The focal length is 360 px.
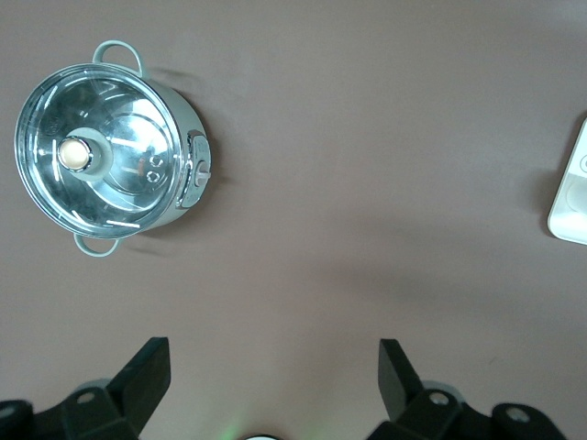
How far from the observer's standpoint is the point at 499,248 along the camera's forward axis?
0.620 meters

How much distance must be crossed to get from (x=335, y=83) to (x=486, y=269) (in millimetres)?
419

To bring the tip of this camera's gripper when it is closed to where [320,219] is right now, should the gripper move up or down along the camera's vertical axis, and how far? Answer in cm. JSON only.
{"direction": "up", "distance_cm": 7.0}

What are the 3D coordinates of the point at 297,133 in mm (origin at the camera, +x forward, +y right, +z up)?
(606, 2, 154)

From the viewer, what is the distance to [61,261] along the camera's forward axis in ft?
2.201

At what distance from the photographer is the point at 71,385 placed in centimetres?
71.6

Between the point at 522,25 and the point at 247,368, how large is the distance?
29.85 inches

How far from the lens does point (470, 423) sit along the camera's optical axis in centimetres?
10.0

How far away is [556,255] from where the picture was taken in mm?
616

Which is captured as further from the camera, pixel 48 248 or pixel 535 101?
pixel 48 248

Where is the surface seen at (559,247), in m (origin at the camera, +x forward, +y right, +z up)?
(0.614, 0.458, -0.042)

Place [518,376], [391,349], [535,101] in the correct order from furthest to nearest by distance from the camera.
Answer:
[518,376] → [535,101] → [391,349]

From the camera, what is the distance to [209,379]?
69.7 cm

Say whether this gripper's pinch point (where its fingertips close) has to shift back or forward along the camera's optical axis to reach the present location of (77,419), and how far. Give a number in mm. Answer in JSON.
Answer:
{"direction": "back", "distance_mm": 67}

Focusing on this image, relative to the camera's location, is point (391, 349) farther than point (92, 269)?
No

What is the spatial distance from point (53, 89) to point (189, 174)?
218 mm

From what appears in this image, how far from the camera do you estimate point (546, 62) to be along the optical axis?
0.565 m

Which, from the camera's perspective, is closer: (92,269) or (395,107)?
(395,107)

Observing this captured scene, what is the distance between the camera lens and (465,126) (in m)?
0.588

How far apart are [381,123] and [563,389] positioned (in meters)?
0.599

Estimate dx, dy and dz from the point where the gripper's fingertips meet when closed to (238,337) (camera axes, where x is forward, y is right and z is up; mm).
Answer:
(513, -101, -155)

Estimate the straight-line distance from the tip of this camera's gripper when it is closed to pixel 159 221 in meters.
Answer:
0.421

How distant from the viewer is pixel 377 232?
62.7cm

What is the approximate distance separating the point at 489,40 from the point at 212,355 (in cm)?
73.4

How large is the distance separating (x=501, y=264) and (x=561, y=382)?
0.261 m

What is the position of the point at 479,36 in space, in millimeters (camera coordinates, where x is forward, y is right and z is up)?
(564, 293, 301)

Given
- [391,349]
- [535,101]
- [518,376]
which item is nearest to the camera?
[391,349]
